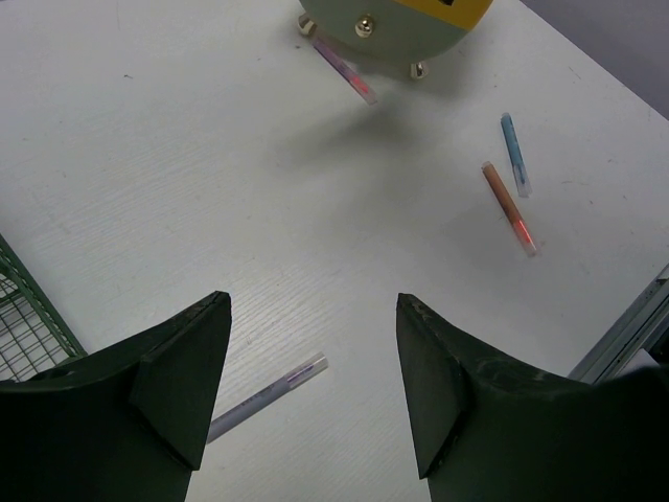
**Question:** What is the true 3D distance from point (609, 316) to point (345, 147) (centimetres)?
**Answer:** Approx. 33.2 centimetres

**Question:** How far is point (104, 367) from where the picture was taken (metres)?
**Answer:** Approx. 0.080 metres

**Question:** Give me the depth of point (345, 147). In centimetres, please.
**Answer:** Approx. 45.9 centimetres

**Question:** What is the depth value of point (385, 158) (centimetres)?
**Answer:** Approx. 46.2 centimetres

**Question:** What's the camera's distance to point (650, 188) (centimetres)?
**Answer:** Approx. 51.2 centimetres

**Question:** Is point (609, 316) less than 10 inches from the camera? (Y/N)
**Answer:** N

